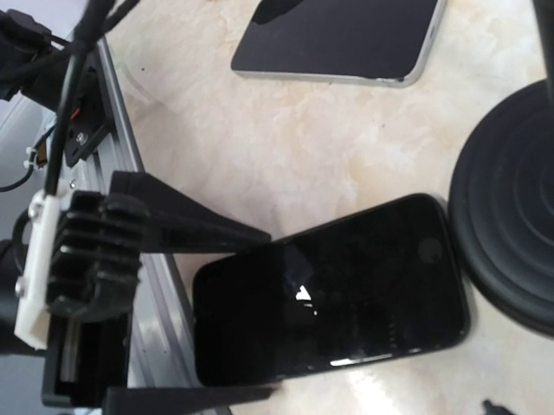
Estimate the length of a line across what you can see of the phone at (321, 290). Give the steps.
Physical span ≈ 6.9 cm
Edges: (309, 230), (338, 368)
Span in the image = √((338 − 309)² + (368 − 230)²) = 141 px
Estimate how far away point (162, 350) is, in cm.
26.6
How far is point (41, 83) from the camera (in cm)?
41.2
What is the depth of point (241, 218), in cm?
26.5
